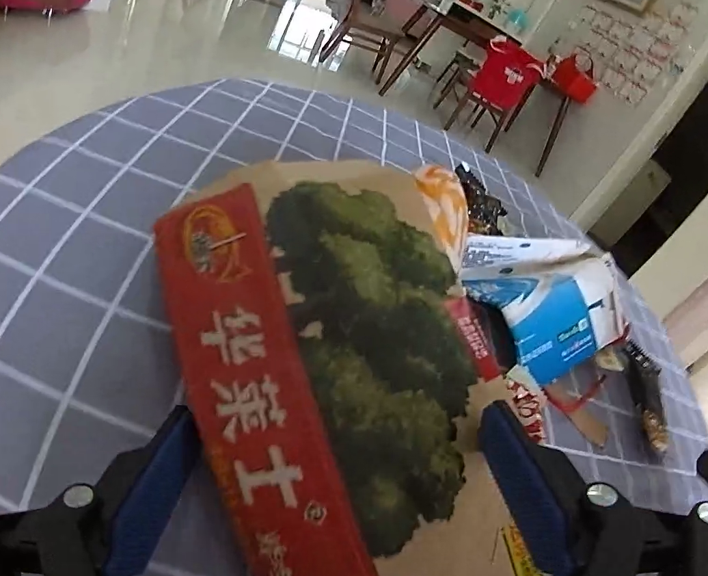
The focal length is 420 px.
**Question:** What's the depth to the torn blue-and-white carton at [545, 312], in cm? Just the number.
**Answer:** 19.8

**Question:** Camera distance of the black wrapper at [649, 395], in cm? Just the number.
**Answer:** 22.8

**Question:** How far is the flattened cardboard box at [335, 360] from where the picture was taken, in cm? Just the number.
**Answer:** 10.3

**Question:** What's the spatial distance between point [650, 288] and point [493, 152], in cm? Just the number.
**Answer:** 171.3

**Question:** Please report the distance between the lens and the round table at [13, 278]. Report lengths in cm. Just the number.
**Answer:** 10.8

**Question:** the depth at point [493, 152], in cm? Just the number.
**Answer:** 290.8

